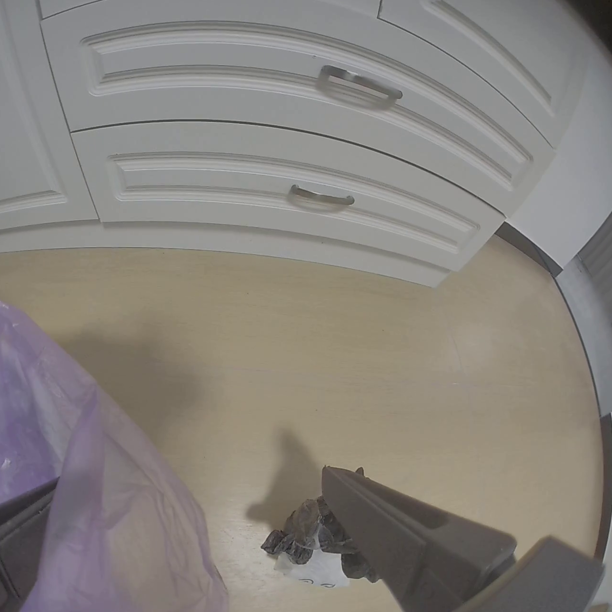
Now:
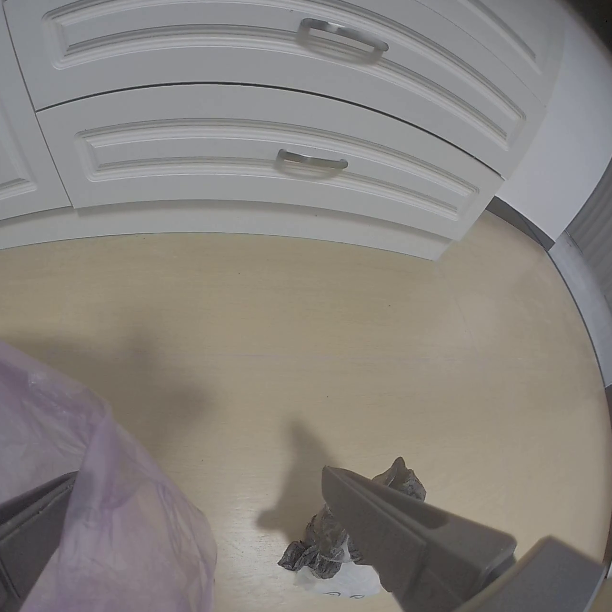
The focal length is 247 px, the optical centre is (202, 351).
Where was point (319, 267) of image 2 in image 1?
[321, 291]
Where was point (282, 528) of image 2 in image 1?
[267, 520]
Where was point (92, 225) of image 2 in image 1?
[116, 237]
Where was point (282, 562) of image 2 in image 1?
[264, 546]
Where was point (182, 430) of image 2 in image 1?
[188, 430]
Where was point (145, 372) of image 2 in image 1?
[158, 378]
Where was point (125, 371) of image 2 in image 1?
[141, 376]
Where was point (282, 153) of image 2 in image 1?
[294, 189]
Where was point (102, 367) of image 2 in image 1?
[121, 370]
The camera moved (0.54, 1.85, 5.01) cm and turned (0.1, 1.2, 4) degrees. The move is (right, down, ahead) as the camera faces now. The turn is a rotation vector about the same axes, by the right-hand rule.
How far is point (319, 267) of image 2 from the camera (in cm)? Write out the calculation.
Match in image 1: (321, 291)
Lens distortion: too large to triangulate
Depth ≈ 41.5 cm
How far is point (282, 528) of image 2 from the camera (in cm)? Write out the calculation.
Match in image 1: (267, 520)
Lens distortion: too large to triangulate
Depth ≈ 24.6 cm
